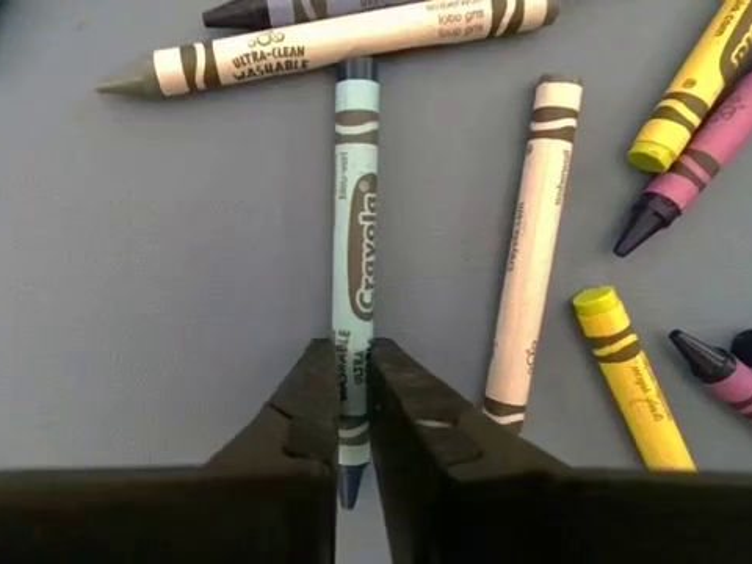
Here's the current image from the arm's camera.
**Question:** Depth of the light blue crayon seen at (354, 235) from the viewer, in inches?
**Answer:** 3.9 in

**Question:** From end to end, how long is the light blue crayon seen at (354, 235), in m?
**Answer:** 0.090 m

